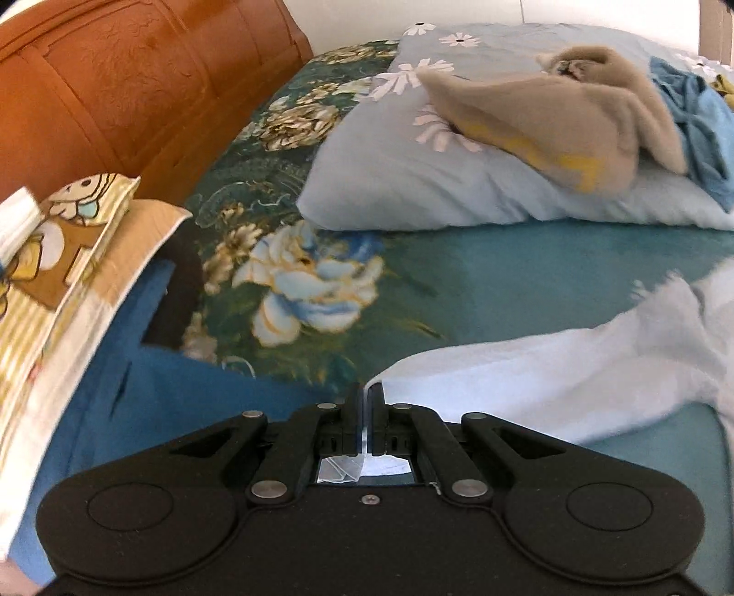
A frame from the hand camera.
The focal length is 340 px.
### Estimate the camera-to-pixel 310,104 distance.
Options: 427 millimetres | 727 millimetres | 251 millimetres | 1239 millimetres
727 millimetres

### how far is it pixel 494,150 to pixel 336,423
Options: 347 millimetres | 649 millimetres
347 millimetres

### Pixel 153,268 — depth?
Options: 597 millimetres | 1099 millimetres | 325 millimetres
325 millimetres

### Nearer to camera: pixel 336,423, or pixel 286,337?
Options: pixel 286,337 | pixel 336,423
pixel 336,423

